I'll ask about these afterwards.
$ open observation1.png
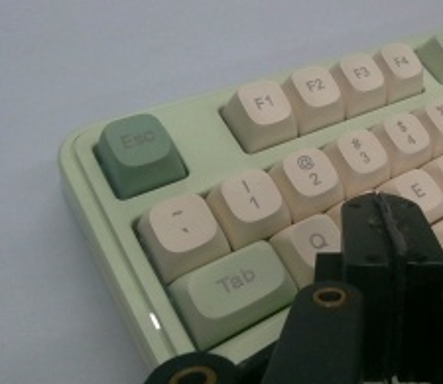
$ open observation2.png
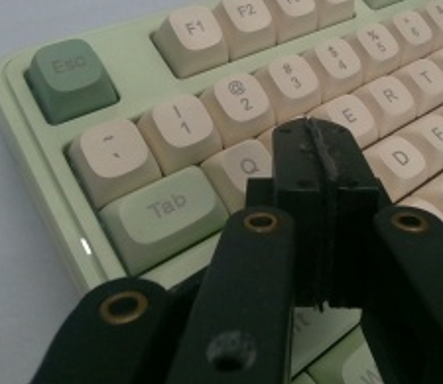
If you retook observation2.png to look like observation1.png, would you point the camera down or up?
Up.
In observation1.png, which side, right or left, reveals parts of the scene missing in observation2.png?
Left.
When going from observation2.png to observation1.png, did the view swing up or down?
Up.
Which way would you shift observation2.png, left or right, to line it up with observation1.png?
Right.
